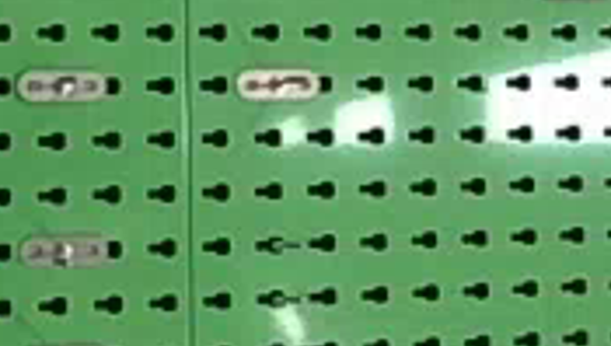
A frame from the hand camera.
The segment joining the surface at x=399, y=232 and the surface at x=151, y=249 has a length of 9.5 inches.
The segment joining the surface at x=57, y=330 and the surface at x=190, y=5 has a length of 13.0 inches.
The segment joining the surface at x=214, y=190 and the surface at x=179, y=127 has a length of 2.9 inches.
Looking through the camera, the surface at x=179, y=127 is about 27.9 inches away.
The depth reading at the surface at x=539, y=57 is 30.9 inches.
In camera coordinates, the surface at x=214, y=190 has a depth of 29.0 inches.
